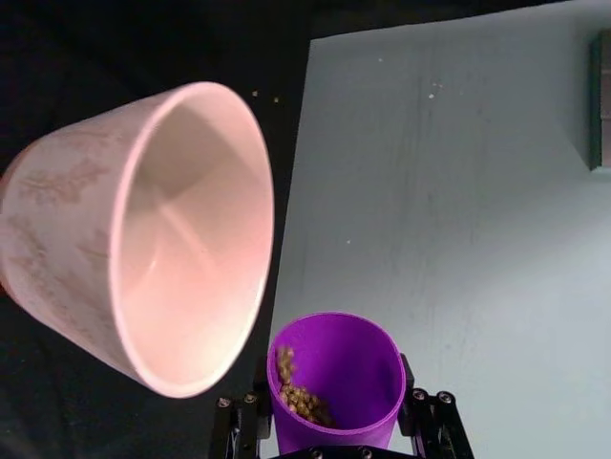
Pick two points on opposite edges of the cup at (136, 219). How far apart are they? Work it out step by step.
True span ≈ 9.8 cm
Edges: (136, 101), (136, 380)
Span in the image = 380 − 101 = 279 px
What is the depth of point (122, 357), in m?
0.125
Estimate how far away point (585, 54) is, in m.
0.722
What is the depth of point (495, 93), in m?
0.749
